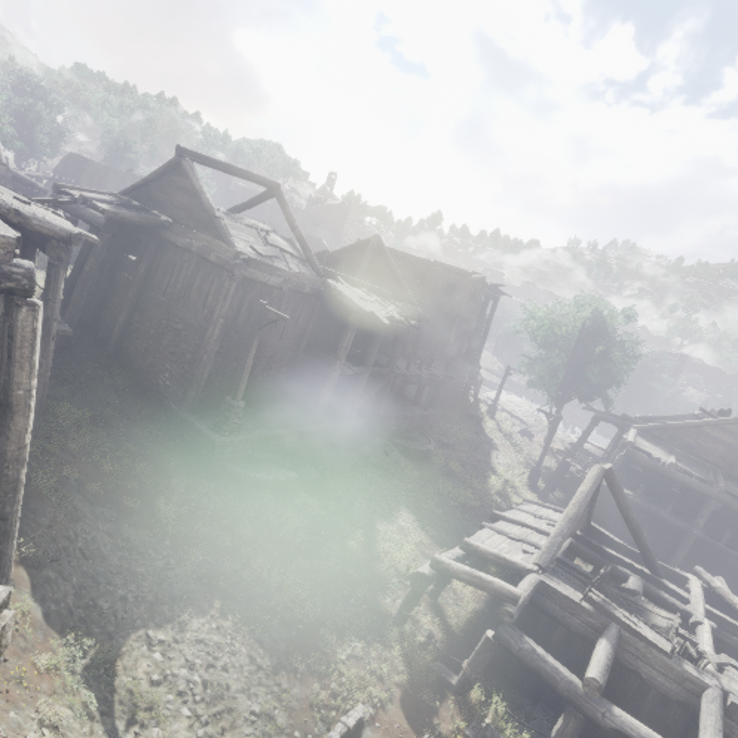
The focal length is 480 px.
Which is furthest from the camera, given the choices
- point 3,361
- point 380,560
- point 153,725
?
point 380,560

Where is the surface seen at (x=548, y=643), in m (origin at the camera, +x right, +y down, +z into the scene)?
(5.05, 7.71, 13.98)

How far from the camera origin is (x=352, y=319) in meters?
20.1

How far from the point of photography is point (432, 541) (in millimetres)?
19631

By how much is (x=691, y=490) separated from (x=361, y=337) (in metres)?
20.9

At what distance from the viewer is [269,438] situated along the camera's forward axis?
58.0 feet

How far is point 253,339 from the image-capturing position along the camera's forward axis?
15.9m

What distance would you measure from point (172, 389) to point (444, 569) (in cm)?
1114

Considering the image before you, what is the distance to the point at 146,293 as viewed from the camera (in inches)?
736

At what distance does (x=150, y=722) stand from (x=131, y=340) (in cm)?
1376

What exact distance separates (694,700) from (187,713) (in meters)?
11.7

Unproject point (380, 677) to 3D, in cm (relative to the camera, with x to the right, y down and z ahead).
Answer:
(28, 768, 1232)

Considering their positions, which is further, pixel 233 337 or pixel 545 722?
pixel 233 337

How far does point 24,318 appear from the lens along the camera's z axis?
23.4ft

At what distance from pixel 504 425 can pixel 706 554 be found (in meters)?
15.7

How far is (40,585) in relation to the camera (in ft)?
30.4

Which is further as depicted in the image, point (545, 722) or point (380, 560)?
point (380, 560)

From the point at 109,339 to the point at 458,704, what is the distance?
17.9 meters

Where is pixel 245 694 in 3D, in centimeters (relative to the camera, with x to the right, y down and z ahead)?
(-260, 681, 1031)

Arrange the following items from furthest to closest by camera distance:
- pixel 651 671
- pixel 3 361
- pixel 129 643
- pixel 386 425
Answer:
pixel 386 425, pixel 651 671, pixel 129 643, pixel 3 361

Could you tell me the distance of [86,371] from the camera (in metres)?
17.1

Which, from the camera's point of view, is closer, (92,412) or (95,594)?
(95,594)

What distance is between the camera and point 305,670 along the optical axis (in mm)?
11498
